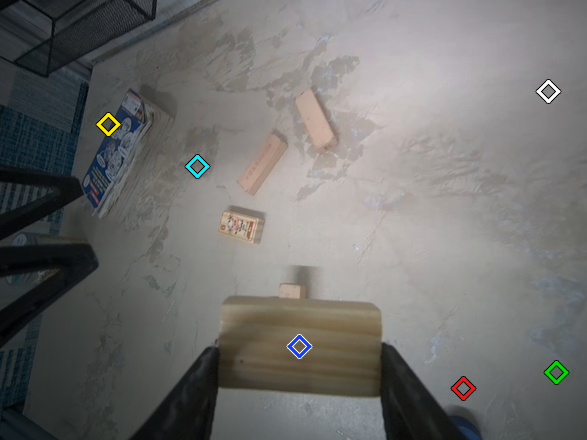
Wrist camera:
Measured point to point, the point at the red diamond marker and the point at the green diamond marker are sixty-four millimetres apart.
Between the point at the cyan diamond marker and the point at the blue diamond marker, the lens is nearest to the point at the blue diamond marker.
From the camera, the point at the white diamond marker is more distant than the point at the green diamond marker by twenty-nine millimetres.
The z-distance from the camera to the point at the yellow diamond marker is five hundred thirty-nine millimetres.
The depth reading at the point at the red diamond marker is two hundred eight millimetres.
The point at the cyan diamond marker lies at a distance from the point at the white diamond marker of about four hundred nine millimetres.
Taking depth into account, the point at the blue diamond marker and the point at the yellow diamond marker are six hundred thirty-four millimetres apart.
